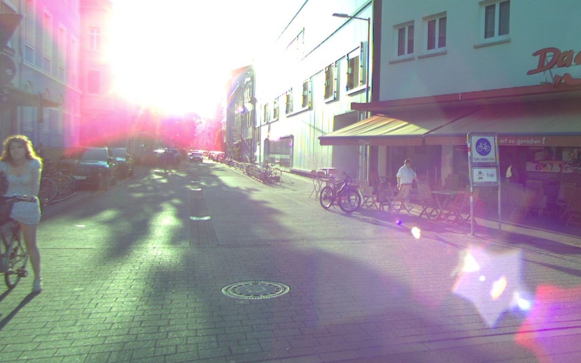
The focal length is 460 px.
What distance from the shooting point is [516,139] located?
34.9ft

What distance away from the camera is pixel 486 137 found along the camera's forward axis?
31.8ft

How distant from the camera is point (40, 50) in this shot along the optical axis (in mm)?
23454

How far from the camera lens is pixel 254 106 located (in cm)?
5680

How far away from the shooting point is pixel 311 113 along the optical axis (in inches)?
1165

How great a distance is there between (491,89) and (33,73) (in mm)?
20395

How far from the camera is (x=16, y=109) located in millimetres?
20000

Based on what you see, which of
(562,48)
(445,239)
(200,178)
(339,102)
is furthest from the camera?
(200,178)

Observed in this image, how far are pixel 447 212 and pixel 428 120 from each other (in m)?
4.10

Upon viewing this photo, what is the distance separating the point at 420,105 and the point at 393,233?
8273 millimetres

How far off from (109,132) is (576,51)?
40747 millimetres

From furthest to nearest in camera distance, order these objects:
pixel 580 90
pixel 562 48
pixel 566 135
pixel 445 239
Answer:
pixel 562 48 → pixel 580 90 → pixel 566 135 → pixel 445 239

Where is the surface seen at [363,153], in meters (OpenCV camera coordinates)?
(3.31, -1.21, 20.59)

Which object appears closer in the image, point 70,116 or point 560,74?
point 560,74

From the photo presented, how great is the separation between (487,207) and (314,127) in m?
16.7

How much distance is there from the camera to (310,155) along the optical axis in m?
29.6

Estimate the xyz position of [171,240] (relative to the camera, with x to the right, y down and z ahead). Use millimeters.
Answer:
(-2199, 1043, 8769)

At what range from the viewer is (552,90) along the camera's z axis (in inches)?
473

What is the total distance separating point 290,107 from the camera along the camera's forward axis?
116 feet

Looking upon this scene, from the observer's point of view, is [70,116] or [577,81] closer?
[577,81]

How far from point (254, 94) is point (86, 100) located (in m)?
22.0

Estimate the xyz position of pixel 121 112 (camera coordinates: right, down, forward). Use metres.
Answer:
(-18.21, -7.20, 50.83)
